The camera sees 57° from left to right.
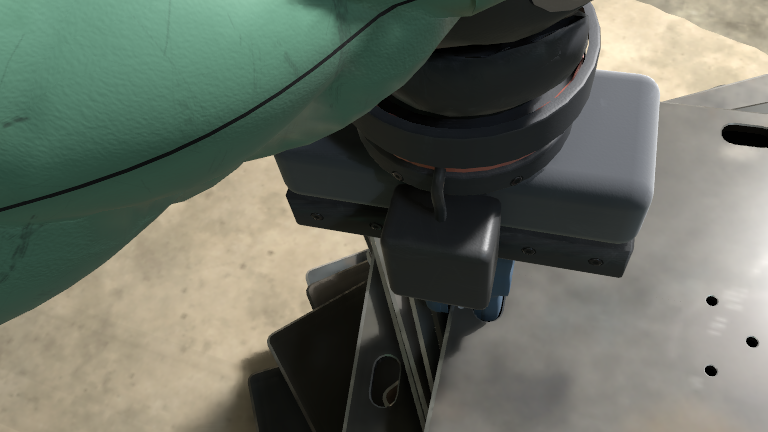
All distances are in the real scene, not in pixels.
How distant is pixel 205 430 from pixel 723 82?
516 millimetres

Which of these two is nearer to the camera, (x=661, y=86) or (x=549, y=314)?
(x=549, y=314)

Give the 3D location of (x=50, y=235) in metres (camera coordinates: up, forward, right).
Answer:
(-0.003, 0.097, -0.046)

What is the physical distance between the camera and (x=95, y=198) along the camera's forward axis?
9.2cm

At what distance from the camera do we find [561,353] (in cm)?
29.6

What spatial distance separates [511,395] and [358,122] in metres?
0.158

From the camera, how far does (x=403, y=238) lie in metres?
0.196

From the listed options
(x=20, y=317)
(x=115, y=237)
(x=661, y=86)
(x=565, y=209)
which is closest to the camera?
(x=115, y=237)

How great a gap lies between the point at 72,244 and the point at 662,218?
11.15 inches

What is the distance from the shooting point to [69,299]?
0.569 metres

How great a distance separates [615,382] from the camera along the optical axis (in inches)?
11.33

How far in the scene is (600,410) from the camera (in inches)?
11.13

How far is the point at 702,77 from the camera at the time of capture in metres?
0.621

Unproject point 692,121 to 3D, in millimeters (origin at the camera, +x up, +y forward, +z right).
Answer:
(47, 351, 154)

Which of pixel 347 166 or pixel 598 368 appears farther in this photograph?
pixel 598 368

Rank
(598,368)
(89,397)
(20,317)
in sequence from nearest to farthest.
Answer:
(598,368) < (89,397) < (20,317)

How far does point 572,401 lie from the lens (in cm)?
28.6

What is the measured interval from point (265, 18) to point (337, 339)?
358 millimetres

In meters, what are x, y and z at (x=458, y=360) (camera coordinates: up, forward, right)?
(-0.062, 0.299, 0.032)

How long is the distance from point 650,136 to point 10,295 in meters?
0.164

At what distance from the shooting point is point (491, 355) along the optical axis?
29.9 centimetres

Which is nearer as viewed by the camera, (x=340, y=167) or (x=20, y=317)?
(x=340, y=167)

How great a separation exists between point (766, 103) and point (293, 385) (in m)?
0.303
